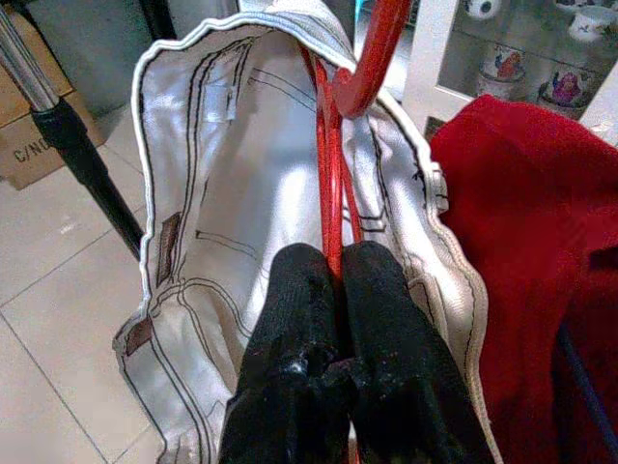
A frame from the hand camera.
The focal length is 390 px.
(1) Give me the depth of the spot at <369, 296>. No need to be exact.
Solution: Approximately 72 millimetres.
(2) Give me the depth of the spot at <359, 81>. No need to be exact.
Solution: Approximately 66 millimetres.
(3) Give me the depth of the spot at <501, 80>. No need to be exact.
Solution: Approximately 761 millimetres.
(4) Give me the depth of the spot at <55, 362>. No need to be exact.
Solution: Approximately 904 millimetres.
